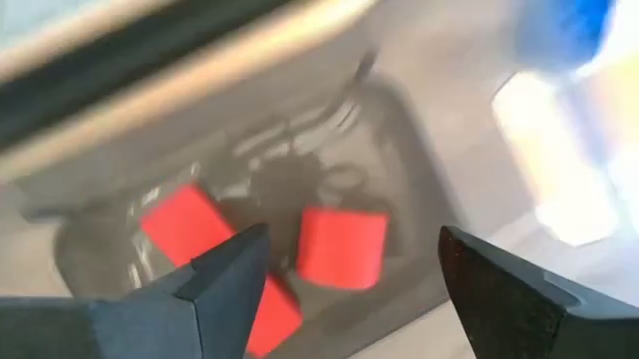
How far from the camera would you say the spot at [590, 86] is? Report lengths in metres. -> 0.182
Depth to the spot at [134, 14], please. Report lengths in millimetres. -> 129
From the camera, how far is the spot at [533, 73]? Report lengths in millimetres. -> 177
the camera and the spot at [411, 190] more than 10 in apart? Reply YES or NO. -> NO
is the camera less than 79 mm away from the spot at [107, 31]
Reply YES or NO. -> NO
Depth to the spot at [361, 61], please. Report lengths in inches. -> 6.4
